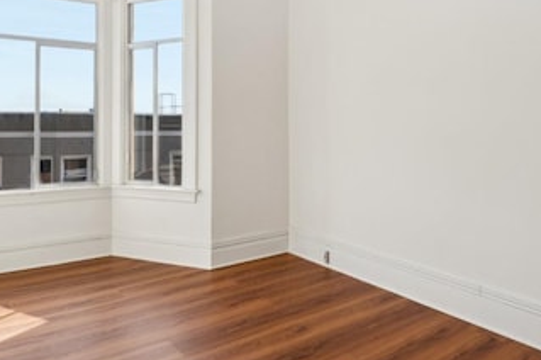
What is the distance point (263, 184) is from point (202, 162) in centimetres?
67

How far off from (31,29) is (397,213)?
3739 millimetres

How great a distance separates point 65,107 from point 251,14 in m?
2.06

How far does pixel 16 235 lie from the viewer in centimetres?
427

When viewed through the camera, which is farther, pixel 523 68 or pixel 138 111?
pixel 138 111

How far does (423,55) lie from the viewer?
3.35 m

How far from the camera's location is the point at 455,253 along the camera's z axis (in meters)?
3.31

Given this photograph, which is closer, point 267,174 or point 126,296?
point 126,296

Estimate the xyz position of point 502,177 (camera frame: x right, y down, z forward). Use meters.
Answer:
(1.50, -0.03, 2.98)

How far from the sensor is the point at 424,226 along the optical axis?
11.5 feet

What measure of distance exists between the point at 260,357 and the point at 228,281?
1.27 meters

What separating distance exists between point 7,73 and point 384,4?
11.3ft

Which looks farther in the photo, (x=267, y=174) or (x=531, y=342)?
(x=267, y=174)

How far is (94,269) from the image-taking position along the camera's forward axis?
4350mm

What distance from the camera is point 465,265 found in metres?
3.26

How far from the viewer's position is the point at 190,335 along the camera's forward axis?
3.07 meters

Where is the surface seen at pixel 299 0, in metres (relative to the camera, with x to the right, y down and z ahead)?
(0.29, -1.80, 4.37)

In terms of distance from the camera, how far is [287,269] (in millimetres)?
4322

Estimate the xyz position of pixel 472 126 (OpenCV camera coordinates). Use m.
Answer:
(1.38, -0.38, 3.11)

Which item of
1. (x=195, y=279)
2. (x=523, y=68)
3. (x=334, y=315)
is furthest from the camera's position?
(x=195, y=279)

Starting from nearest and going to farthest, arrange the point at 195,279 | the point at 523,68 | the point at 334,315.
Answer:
the point at 523,68 < the point at 334,315 < the point at 195,279

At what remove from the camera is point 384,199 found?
380 centimetres

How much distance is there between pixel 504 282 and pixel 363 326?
0.95 meters
